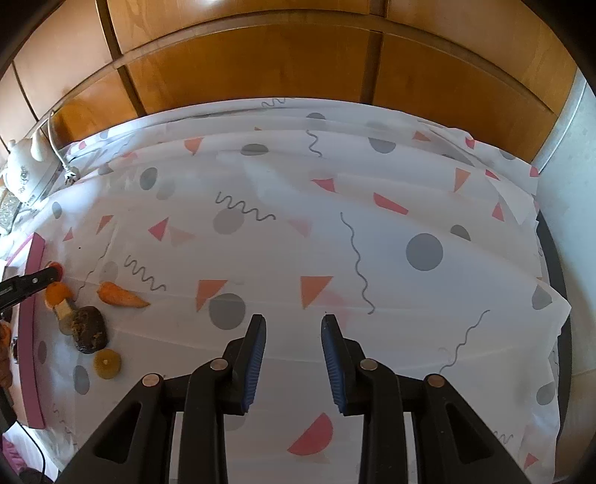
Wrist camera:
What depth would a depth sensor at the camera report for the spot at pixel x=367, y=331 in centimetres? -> Approximately 15.8 centimetres.
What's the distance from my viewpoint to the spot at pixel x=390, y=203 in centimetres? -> The spot at pixel x=390, y=203 sits about 20.5 centimetres away.
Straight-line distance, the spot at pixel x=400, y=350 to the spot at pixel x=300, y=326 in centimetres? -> Around 7.8 centimetres, point to point.
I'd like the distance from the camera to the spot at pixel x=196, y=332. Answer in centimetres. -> Somewhere near 16.2 centimetres.
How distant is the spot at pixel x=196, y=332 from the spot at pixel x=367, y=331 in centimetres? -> About 13.0 centimetres.
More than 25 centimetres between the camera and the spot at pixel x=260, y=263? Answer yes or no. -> no
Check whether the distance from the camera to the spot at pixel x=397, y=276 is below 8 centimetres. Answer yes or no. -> no
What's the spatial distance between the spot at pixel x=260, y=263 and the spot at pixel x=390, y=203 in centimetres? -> I'd say 13.7 centimetres.
